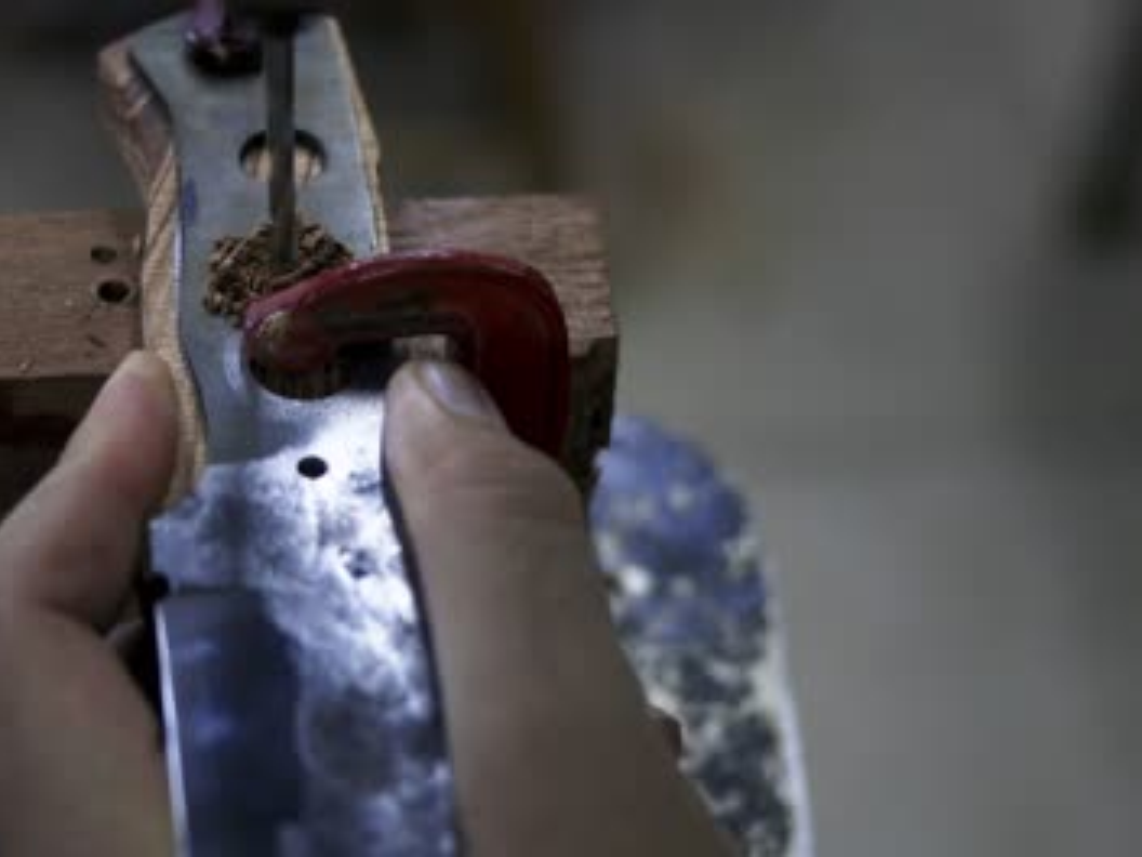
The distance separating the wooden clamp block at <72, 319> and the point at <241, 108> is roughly 3.4 cm.
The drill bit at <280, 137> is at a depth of 36.7 cm.
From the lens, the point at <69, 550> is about 34.1 cm away.
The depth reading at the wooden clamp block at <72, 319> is 37.8 cm.
